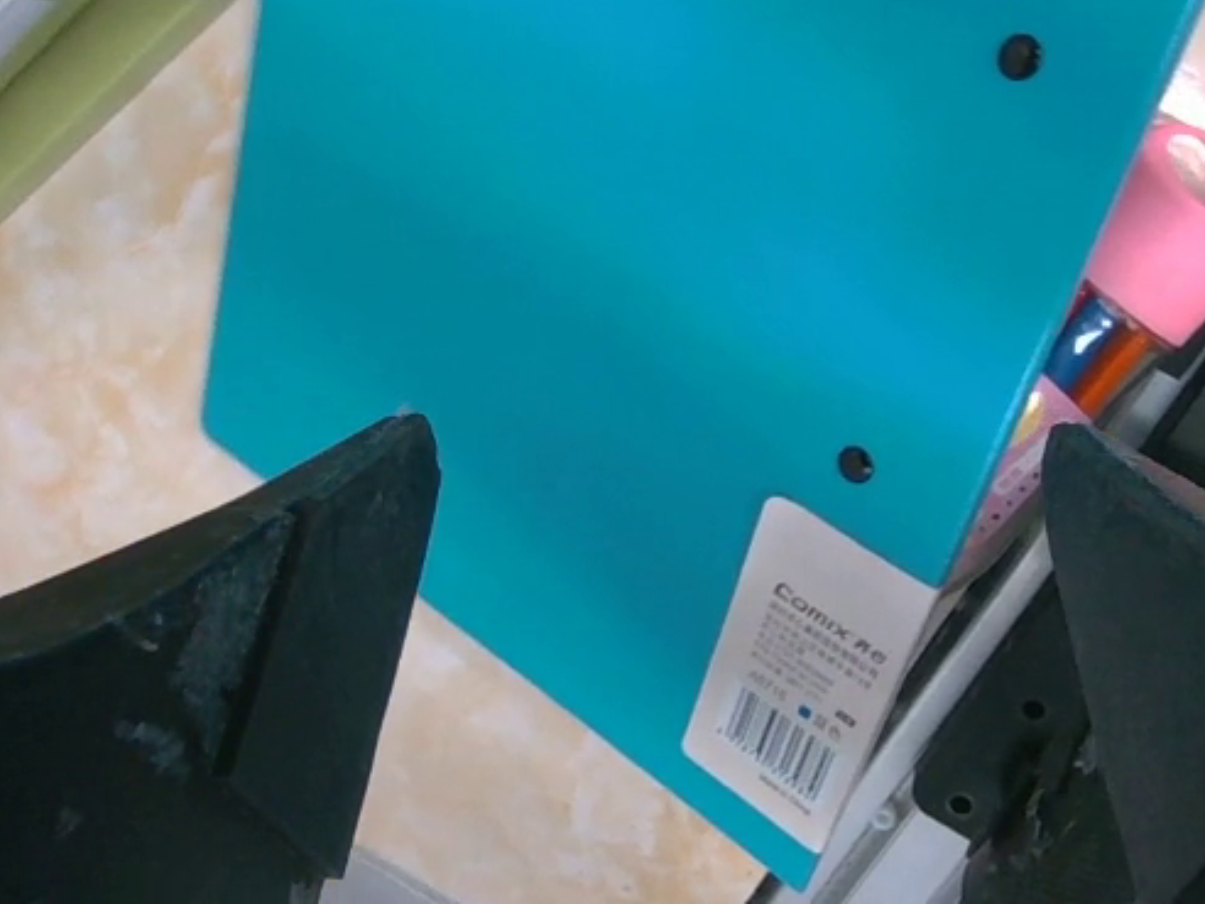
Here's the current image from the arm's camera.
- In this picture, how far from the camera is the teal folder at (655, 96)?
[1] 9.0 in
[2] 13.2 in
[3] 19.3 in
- 1
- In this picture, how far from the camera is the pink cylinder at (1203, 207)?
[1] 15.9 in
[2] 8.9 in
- 2
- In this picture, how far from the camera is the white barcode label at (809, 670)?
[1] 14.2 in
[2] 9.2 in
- 2
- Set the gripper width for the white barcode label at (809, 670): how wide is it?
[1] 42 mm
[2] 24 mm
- 1
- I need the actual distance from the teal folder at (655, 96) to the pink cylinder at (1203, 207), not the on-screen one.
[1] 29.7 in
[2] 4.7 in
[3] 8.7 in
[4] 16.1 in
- 2
